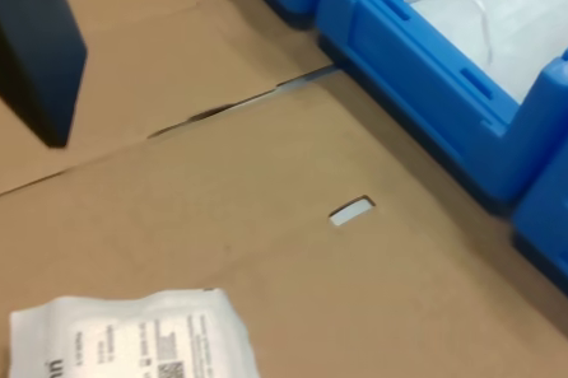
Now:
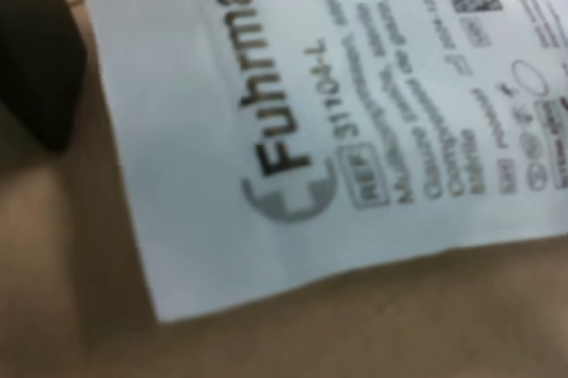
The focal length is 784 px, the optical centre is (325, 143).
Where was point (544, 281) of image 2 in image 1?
out of view
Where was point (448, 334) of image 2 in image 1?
out of view
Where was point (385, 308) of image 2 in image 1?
out of view
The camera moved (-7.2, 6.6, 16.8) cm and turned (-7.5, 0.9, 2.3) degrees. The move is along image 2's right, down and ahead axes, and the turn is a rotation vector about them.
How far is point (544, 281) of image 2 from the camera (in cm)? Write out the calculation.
In image 1: out of view, so can't triangulate
Depth ~ 12.4 cm
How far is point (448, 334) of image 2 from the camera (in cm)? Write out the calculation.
In image 1: out of view, so can't triangulate
Depth ~ 11.4 cm
